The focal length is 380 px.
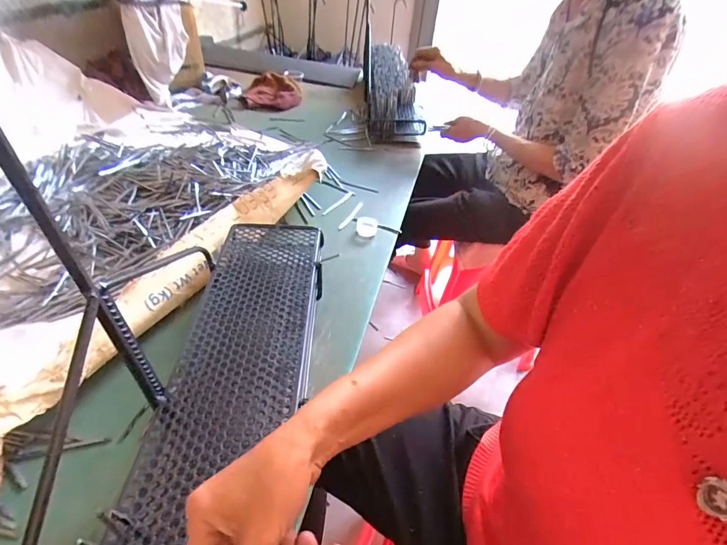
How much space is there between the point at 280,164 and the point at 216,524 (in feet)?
2.65

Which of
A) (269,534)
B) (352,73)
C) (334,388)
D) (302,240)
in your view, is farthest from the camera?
(352,73)

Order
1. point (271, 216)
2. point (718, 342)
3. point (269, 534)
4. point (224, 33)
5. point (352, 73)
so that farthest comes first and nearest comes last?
point (224, 33) > point (352, 73) > point (271, 216) > point (269, 534) > point (718, 342)

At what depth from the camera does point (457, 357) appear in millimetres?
355

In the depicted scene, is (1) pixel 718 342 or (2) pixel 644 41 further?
(2) pixel 644 41

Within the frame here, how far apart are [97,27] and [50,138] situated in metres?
0.41

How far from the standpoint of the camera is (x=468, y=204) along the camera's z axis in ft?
3.24

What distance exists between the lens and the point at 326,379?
50.8 cm

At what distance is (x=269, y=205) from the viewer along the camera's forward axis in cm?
68.7

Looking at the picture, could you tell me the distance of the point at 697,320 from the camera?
0.19 meters

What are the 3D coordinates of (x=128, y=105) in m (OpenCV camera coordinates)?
(-0.644, -0.458, 1.046)

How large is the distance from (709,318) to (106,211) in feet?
2.80

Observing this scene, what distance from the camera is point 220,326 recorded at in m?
0.47

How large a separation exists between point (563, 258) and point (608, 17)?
2.261 ft

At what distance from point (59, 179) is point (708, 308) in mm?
1037

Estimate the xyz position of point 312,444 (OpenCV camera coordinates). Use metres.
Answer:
(-0.036, 0.122, 0.269)

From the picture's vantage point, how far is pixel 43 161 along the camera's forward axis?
812 millimetres

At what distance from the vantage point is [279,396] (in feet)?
1.31

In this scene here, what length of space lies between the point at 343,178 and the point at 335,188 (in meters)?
0.04

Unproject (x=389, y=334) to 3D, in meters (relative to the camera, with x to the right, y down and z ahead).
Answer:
(0.093, 0.221, 1.346)

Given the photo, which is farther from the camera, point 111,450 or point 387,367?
point 111,450

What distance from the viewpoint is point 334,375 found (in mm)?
517

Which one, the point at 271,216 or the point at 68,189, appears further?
the point at 68,189
